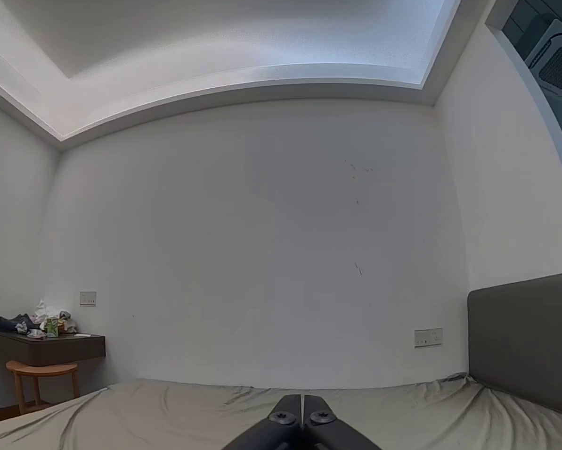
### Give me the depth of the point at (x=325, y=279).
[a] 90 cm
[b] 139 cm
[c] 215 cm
b

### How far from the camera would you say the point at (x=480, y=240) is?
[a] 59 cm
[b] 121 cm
b

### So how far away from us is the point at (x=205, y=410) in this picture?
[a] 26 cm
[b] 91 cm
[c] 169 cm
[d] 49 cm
b

